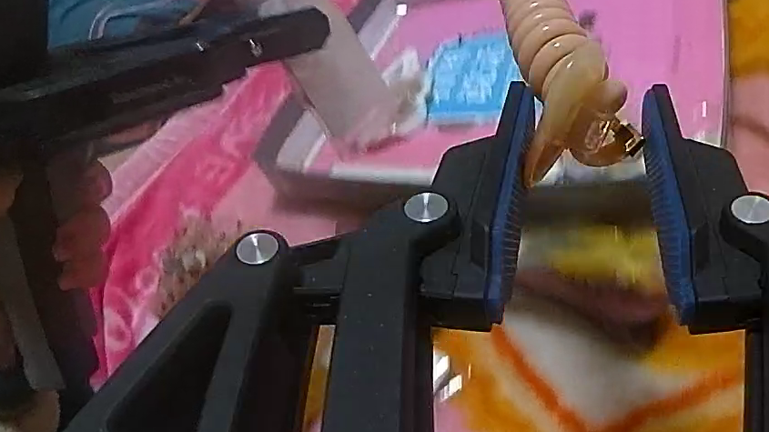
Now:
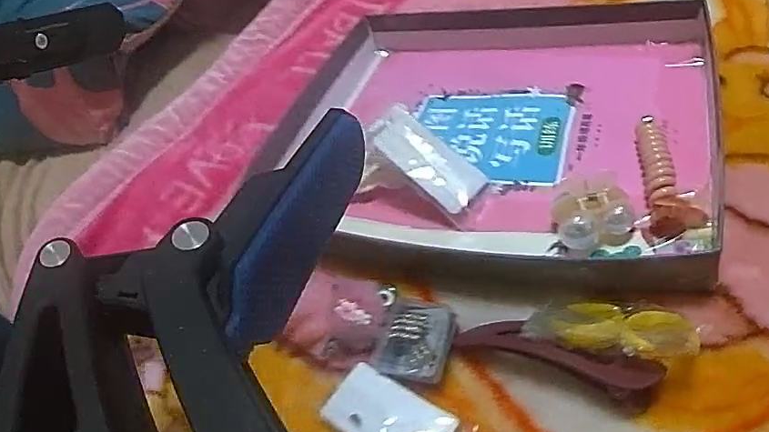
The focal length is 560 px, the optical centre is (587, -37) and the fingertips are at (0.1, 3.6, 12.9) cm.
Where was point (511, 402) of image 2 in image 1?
[508, 341]
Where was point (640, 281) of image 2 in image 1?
[642, 205]
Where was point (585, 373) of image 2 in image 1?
[582, 308]
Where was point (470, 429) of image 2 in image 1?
[463, 372]
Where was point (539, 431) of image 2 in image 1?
[534, 373]
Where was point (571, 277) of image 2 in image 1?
[571, 205]
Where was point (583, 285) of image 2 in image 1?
[585, 213]
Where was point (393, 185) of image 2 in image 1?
[406, 131]
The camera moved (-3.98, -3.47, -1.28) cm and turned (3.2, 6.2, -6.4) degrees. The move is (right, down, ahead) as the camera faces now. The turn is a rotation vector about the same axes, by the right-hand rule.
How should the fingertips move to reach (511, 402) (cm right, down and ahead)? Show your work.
In image 1: (508, 341)
Lens distortion: noticeable, but triangulation still works here
Corrected for the turn = (508, 341) rotated by (-3.2, -6.2, 6.4) degrees = (394, 384)
Parallax in x = 394 - 511 = -117 px
Pixels from centre = 394 - 587 = -193 px
Depth = (focal length * move right - pixels from centre * move ahead) / parallax = (560 * (-3.98) - (-193) * (-1.28)) / (-117) = (-2228.8 - 247.04) / (-117) = -2475.84 / (-117) = 21.2 cm
Right of the camera ≈ -3.7 cm
Down from the camera ≈ 21.8 cm
Offset = (right, down, depth) - fingertips = (-3.7, 21.8, 21.2) - (0.1, 3.6, 12.9) = (-3.8, 18.2, 8.3) cm
Between the fingers? no
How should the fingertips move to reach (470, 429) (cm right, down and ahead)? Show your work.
In image 1: (463, 372)
Lens distortion: noticeable, but triangulation still works here
Corrected for the turn = (463, 372) rotated by (-3.2, -6.2, 6.4) degrees = (339, 417)
Parallax in x = 339 - 470 = -131 px
Pixels from centre = 339 - 587 = -248 px
Depth = (focal length * move right - pixels from centre * move ahead) / parallax = (560 * (-3.98) - (-248) * (-1.28)) / (-131) = (-2228.8 - 317.44) / (-131) = -2546.24 / (-131) = 19.4 cm
Right of the camera ≈ -5.7 cm
Down from the camera ≈ 22.4 cm
Offset = (right, down, depth) - fingertips = (-5.7, 22.4, 19.4) - (0.1, 3.6, 12.9) = (-5.8, 18.8, 6.5) cm
Between the fingers? no
